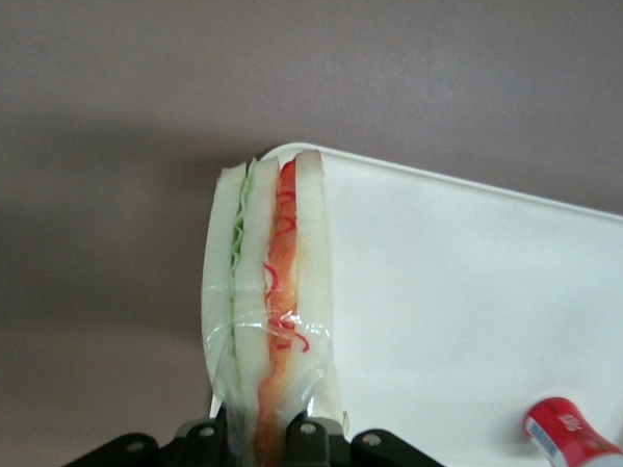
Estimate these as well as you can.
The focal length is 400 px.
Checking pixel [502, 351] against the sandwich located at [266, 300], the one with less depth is the sandwich located at [266, 300].
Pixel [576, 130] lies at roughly 290 mm from the camera.
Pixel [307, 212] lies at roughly 146 mm from the camera.
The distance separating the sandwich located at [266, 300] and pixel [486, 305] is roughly 254 mm.
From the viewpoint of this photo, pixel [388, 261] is 309 mm away.
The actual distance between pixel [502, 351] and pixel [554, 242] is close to 101 mm.
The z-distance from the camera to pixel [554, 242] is 313 mm.
